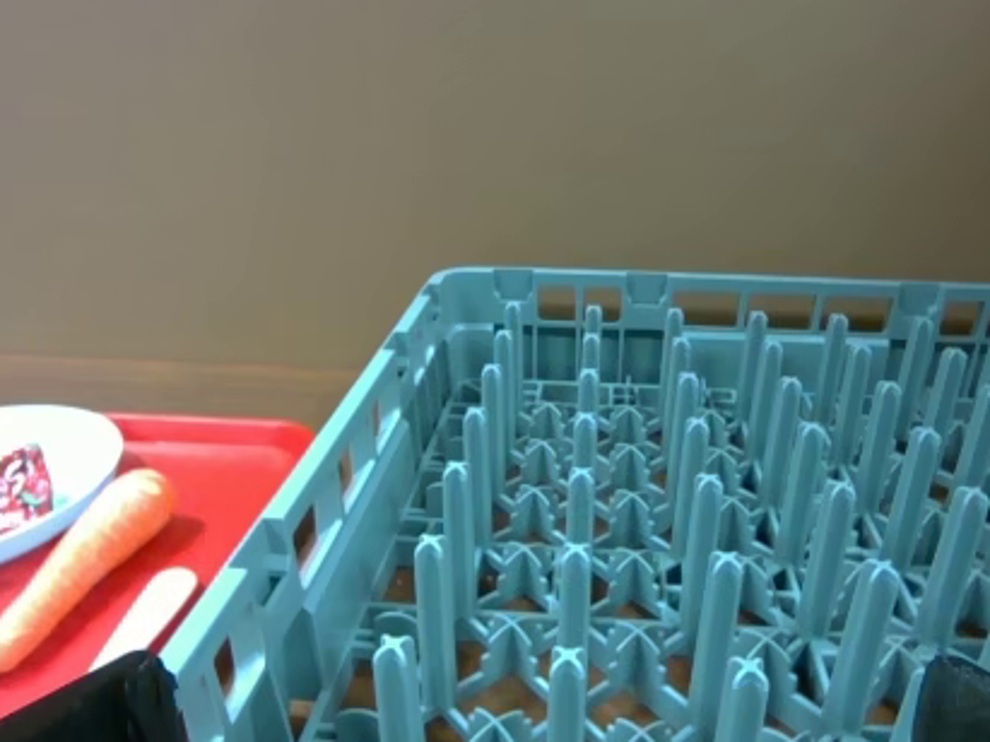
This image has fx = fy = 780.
Q: Is the carrot @ (126,516) less than 9 inches from where the fingers end?
A: no
